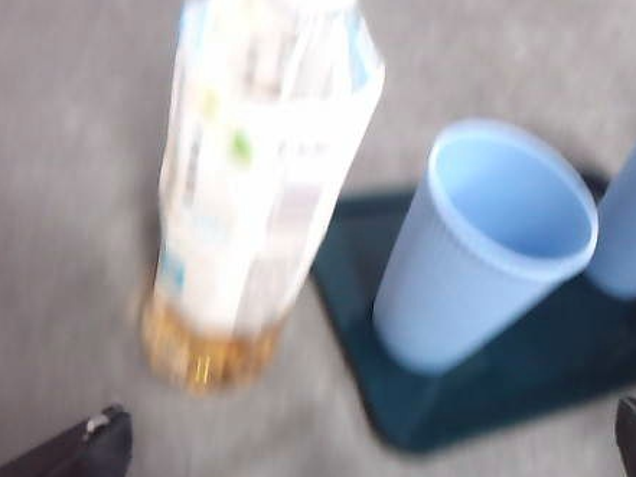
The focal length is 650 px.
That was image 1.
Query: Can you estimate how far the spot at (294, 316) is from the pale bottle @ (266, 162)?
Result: About 7 in, straight-line.
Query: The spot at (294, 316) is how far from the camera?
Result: Depth: 14 in.
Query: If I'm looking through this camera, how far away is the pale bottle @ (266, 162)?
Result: I'd estimate 8 in.
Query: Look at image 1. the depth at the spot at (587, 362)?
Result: Looks like 15 in.
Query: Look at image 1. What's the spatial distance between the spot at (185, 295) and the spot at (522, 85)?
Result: My estimate is 16 in.
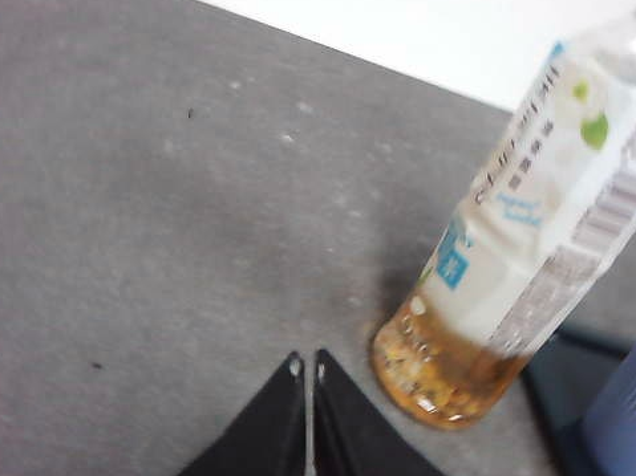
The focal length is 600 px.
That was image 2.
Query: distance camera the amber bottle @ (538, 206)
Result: The camera is 9 in from the amber bottle @ (538, 206).
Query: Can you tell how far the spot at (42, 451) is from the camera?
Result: 9 in from the camera.
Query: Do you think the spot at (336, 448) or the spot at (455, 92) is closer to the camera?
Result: The spot at (336, 448) is nearer the lens.
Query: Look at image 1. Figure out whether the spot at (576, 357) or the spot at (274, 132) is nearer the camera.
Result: Pretty sure it's the spot at (274, 132).
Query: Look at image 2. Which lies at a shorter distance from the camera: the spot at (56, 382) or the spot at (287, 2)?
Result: The spot at (56, 382) is nearer the lens.
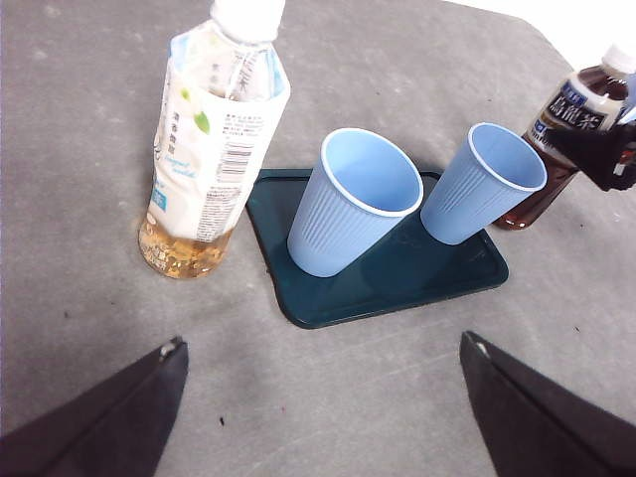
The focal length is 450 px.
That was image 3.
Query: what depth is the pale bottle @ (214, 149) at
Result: Close to 10 in.
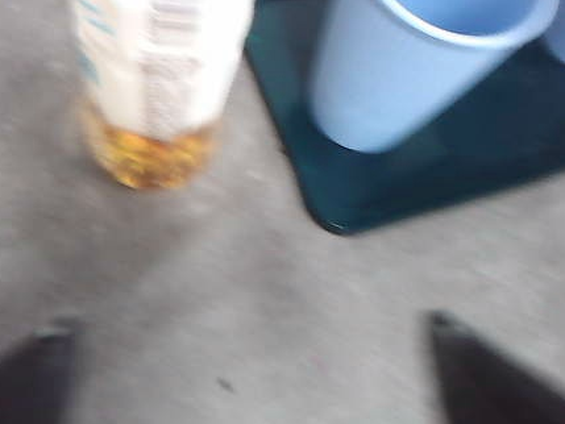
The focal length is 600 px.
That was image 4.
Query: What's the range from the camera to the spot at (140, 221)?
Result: Roughly 12 in from the viewpoint.
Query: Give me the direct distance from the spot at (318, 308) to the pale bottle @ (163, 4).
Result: That's roughly 7 in.
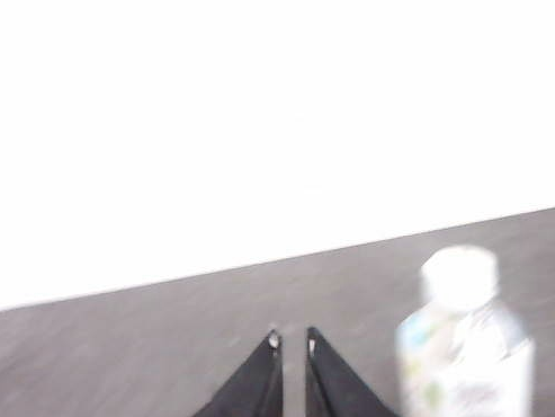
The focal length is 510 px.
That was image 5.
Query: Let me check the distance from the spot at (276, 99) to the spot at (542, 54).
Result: Around 16 in.
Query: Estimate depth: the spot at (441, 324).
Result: Its depth is about 10 in.
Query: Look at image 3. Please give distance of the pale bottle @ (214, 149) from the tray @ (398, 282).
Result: They're about 10 in apart.
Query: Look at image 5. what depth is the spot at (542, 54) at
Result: It's about 29 in away.
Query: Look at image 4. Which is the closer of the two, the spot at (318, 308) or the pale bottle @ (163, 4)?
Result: The pale bottle @ (163, 4) is closest.
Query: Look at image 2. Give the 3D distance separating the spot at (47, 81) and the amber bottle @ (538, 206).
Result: I get 13 in.
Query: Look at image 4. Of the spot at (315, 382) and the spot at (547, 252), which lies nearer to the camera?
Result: The spot at (315, 382), I think.
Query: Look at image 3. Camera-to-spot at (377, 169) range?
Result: It's 15 in away.
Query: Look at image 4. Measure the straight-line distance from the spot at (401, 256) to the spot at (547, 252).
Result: About 3 in, straight-line.
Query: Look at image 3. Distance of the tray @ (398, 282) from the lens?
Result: Its depth is about 17 in.
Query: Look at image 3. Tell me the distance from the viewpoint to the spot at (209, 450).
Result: I'd estimate 12 in.
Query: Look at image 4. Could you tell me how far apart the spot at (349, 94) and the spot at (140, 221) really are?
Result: Straight line: 5 in.
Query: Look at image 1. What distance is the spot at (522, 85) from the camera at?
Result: The depth is 23 in.
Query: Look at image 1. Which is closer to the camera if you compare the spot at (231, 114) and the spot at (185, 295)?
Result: The spot at (231, 114) is closest.
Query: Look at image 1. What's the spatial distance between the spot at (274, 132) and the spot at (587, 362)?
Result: About 11 in apart.
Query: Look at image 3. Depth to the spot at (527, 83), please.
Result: Close to 34 in.
